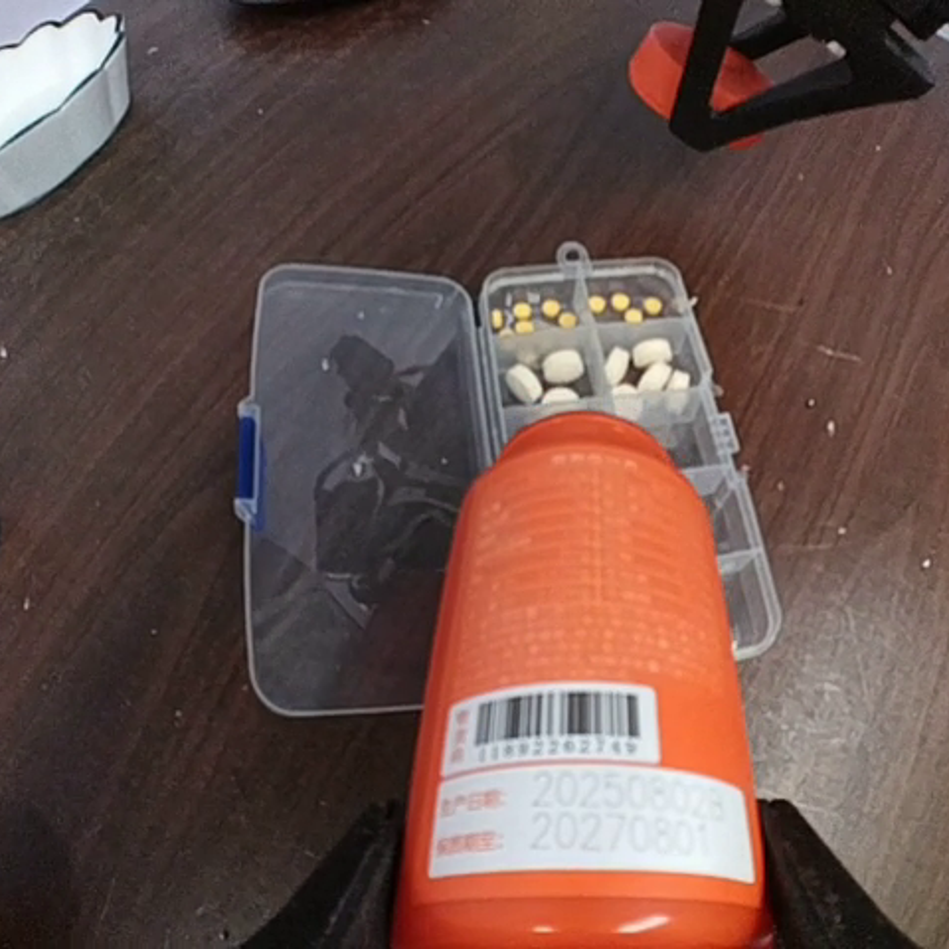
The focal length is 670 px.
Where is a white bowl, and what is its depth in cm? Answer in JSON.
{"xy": [66, 68], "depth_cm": 24.2}
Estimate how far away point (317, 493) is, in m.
0.19
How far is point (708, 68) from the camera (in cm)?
16.0
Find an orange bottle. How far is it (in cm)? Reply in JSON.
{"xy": [584, 815], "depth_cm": 6.6}
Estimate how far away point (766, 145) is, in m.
0.27
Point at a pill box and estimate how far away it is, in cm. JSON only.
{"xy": [378, 406], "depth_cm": 19.5}
